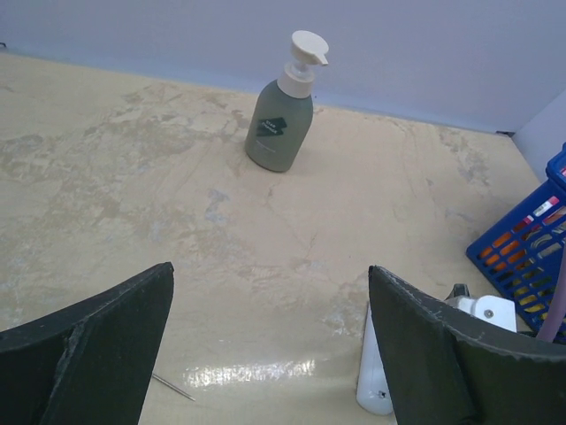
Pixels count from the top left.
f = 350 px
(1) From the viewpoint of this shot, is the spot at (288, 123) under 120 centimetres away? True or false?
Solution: True
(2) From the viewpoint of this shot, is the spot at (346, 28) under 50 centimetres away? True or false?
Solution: False
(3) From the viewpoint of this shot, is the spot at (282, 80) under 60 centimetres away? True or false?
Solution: True
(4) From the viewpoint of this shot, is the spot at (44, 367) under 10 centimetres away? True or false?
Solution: True
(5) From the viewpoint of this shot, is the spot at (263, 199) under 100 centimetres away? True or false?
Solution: True
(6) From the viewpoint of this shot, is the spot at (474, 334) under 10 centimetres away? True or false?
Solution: True
